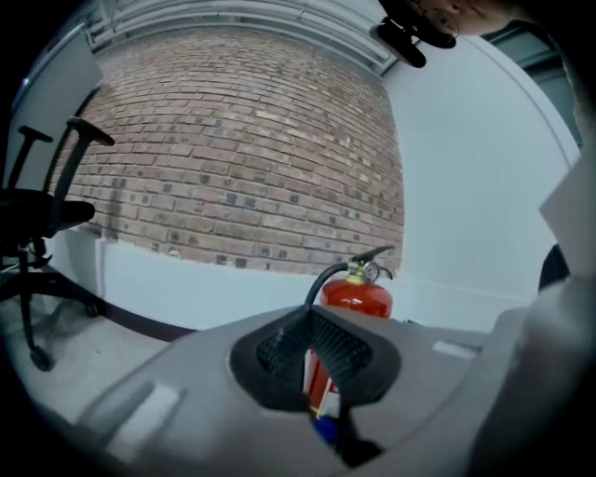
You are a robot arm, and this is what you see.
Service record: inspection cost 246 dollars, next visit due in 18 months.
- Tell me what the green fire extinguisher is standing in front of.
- The fire extinguisher is red, not green, and it stands in front of a wall that is brick above and white below.
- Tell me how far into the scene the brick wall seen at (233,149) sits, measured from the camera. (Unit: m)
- 0.501 metres
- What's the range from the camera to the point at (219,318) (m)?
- 0.437 metres
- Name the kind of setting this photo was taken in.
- An indoor room, likely an office
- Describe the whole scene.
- A wide-angle view shows a room with a brick wall, a plain white wall beside it and pale pipes along the top. A red fire extinguisher stands near the wall behind the dark gripper fingers, and a black chair with armrests and wheels is on the left. Part of a person's hand or arm appears at the upper right.
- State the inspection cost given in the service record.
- 246 dollars
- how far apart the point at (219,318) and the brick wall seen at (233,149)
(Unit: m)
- 0.680 metres
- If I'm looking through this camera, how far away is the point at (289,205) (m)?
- 0.580 metres
